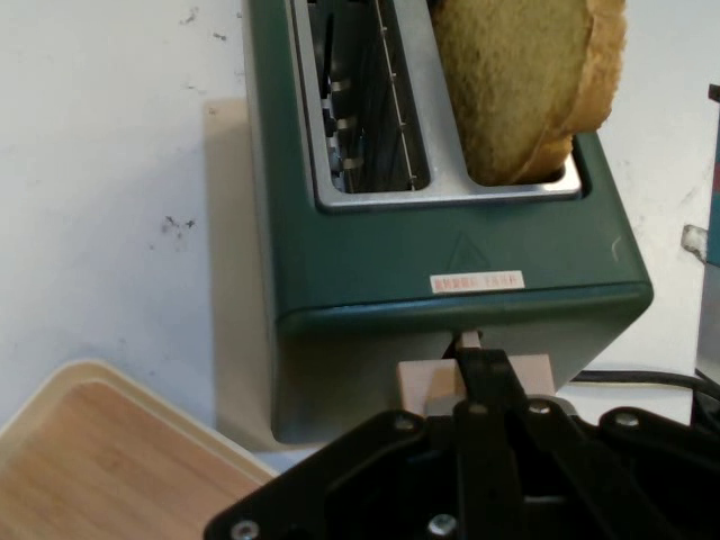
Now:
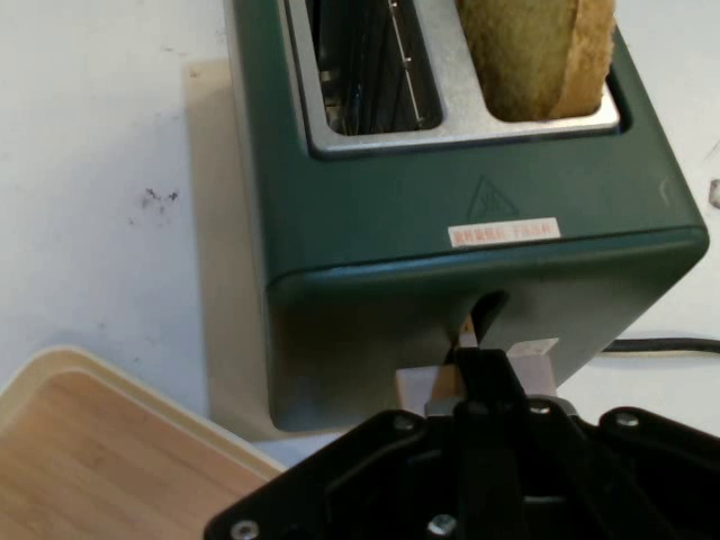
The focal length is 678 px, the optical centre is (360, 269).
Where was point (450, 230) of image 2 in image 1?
[432, 278]
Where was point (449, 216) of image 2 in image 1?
[431, 266]
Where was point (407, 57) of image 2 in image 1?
[403, 122]
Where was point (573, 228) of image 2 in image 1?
[535, 280]
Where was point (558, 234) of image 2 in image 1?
[522, 285]
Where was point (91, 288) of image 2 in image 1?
[113, 306]
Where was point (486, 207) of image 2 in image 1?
[463, 259]
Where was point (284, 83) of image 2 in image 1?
[296, 146]
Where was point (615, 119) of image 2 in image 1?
[578, 186]
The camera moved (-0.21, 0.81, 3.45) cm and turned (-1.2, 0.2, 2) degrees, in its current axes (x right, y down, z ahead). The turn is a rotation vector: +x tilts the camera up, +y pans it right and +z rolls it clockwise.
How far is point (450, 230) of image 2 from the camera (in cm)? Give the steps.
Match in image 1: (432, 278)
Lens distortion: small
Without the rotation = (432, 278) rotated by (1.2, -0.2, -2) degrees = (430, 261)
Disparity in y = 261 − 230 = 31 px
Pixels from centre = 261 − 269 = -8 px
Depth = (focal length × move down − pixels from centre × move ahead) ÷ disparity = (678 × 0.81 − (-8) × 3.45) ÷ 31 = (549.18 − (-27.6)) ÷ 31 = 576.78 ÷ 31 = 18.6 cm
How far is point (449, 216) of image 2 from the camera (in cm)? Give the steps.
Match in image 1: (431, 266)
Lens distortion: small
Without the rotation = (431, 266) rotated by (1.2, -0.2, -2) degrees = (428, 249)
Disparity in y = 249 − 216 = 33 px
Pixels from centre = 249 − 269 = -20 px
Depth = (focal length × move down − pixels from centre × move ahead) ÷ disparity = (678 × 0.81 − (-20) × 3.45) ÷ 33 = (549.18 − (-69)) ÷ 33 = 618.18 ÷ 33 = 18.7 cm
